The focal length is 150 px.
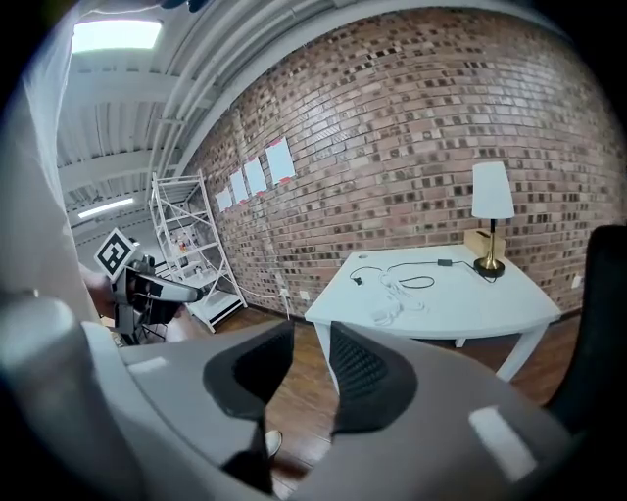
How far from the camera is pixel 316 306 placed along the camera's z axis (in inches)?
19.76

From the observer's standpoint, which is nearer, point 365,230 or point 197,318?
point 365,230

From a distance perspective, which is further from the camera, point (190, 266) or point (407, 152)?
point (190, 266)

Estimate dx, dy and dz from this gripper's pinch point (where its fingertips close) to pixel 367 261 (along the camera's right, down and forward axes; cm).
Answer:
(30.1, 1.5, 65.5)

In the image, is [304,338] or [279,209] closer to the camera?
[279,209]

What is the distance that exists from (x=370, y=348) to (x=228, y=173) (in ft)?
5.662

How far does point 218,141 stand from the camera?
122.9cm

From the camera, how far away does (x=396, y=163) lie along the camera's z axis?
66.3cm

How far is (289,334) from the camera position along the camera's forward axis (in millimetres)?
92

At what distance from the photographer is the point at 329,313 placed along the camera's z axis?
1.472 ft

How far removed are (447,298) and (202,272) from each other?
2676 millimetres

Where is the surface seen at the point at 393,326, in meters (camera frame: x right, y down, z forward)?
(0.207, 0.198, 0.327)

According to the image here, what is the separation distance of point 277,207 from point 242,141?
73.2cm

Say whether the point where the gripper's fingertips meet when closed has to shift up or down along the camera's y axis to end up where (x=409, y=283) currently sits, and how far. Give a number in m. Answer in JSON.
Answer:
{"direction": "down", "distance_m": 0.072}

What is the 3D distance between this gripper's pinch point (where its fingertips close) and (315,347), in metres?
1.295

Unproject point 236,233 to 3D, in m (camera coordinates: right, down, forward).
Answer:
(-0.850, -0.177, 1.544)

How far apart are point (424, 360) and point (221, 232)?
6.784ft

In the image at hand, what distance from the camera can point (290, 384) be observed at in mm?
845

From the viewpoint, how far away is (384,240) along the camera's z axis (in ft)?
2.735

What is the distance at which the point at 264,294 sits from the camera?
1.680m

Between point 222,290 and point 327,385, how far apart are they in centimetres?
229.6

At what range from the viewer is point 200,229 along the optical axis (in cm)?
207.5

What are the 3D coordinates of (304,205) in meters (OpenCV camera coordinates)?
(-0.060, -0.305, 1.019)

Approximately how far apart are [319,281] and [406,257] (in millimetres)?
689

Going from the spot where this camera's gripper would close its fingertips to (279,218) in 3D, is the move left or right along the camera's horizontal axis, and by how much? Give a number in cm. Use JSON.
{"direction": "left", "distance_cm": 26.0}

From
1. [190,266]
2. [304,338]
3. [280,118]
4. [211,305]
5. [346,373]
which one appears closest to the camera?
[346,373]

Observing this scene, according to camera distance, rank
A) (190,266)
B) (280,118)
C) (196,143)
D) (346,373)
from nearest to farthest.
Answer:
(346,373) → (280,118) → (196,143) → (190,266)
